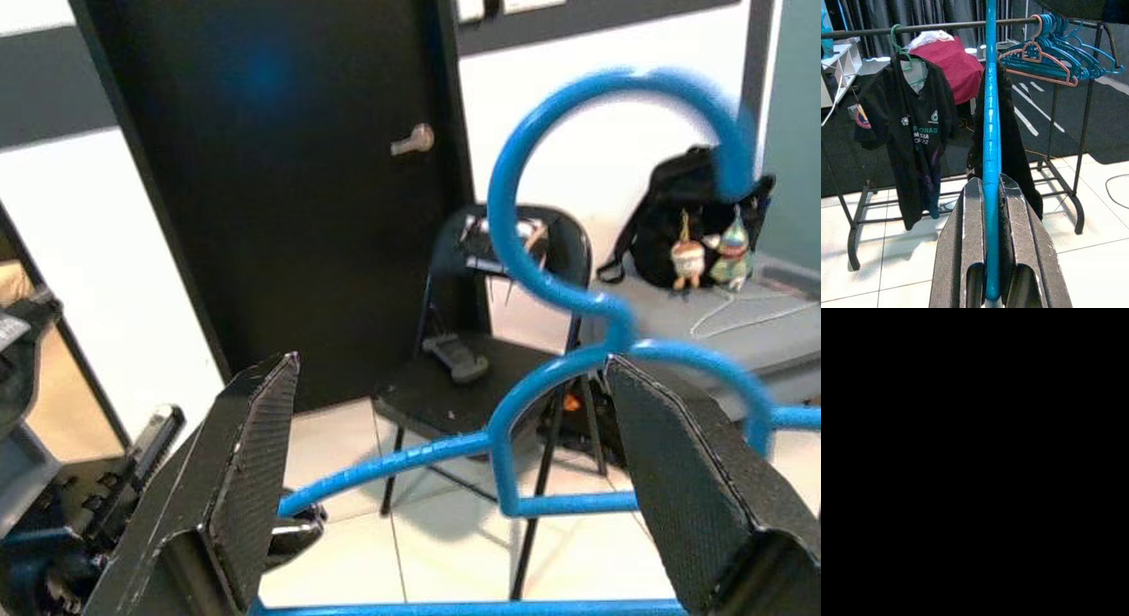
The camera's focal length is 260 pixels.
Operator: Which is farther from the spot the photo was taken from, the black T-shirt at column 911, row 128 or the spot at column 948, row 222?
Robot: the black T-shirt at column 911, row 128
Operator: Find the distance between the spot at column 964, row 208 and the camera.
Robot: 8.3 centimeters
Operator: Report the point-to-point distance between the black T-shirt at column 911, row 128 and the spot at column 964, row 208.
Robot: 88.0 centimeters
